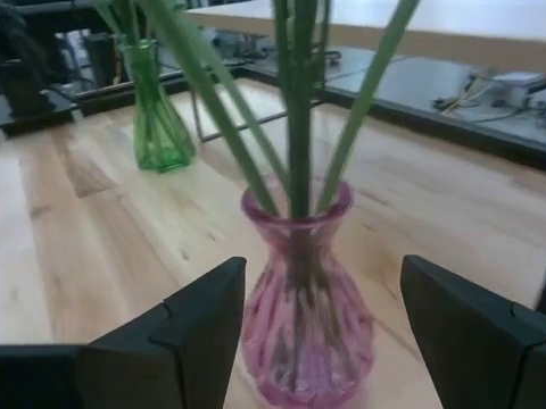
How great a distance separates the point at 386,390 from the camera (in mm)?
178

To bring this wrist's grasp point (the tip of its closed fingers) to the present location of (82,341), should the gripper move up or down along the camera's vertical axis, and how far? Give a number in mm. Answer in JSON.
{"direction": "down", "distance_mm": 64}

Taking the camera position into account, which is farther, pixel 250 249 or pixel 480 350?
pixel 250 249

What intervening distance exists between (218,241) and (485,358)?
0.24 metres

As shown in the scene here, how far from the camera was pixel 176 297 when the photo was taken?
78 mm

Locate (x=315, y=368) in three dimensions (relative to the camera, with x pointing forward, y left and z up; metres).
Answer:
(0.140, -0.016, -0.063)

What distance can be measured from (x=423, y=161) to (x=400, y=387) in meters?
0.25

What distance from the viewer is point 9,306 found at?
0.842ft

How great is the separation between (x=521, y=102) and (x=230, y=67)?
2.85 metres

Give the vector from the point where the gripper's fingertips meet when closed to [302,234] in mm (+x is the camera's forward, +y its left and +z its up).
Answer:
(9, 6, 9)

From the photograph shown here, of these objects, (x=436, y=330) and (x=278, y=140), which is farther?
(x=278, y=140)

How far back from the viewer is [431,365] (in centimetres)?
8.6

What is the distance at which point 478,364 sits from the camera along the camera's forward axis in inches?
2.70

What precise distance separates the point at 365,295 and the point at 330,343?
0.323ft

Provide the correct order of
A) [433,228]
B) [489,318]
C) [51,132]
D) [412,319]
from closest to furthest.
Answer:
[489,318], [412,319], [433,228], [51,132]

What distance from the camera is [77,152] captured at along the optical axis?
0.48 metres

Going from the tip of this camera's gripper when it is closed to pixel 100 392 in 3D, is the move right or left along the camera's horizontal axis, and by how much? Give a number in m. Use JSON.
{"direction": "left", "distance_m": 0.034}

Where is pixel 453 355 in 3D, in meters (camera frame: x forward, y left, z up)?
(0.077, -0.039, -0.032)

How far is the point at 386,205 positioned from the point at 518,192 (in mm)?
115

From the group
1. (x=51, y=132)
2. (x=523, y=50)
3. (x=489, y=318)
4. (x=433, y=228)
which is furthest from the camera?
(x=51, y=132)

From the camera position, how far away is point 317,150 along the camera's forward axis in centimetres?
41.8

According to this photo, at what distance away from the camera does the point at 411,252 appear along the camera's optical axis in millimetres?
259

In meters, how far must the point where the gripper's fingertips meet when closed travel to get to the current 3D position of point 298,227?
0.01

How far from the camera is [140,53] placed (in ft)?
1.20

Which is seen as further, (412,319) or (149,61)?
(149,61)

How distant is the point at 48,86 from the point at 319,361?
2.104ft

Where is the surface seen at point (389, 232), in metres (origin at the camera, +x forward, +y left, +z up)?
(0.280, -0.090, -0.021)
